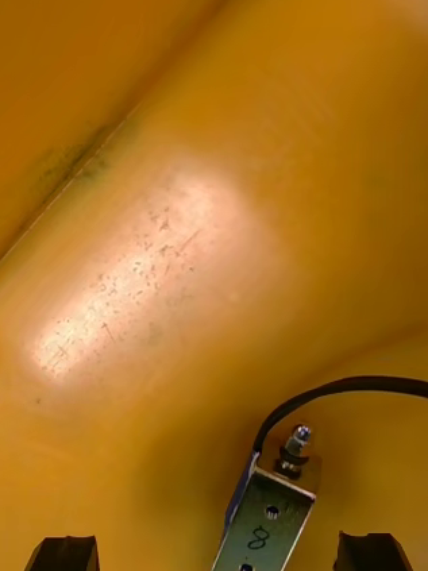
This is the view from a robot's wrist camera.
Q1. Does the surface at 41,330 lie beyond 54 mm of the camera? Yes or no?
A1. yes

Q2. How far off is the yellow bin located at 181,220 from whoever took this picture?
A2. 111 mm

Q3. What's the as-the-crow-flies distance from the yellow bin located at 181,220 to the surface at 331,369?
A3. 44 mm

